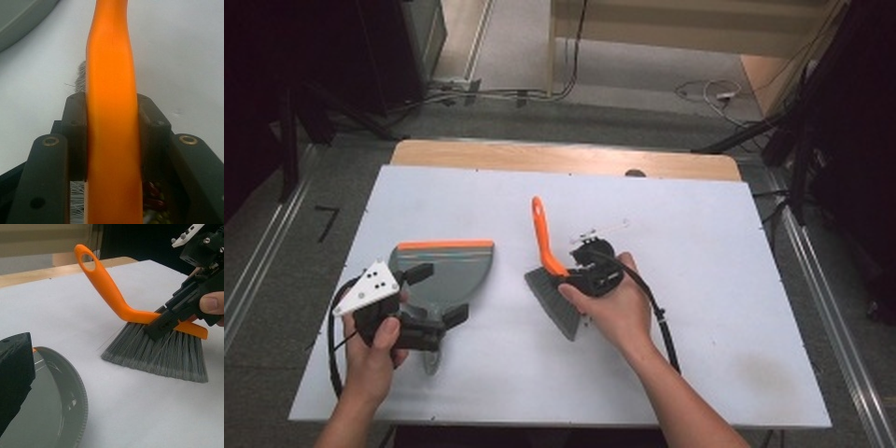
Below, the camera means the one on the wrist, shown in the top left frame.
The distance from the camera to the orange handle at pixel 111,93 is 8.2 centimeters.
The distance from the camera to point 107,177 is 7.6 centimeters.
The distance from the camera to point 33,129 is 15.6 centimeters.
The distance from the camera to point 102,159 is 7.7 centimeters.
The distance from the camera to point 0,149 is 15.8 centimeters.
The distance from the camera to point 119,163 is 7.8 centimeters.
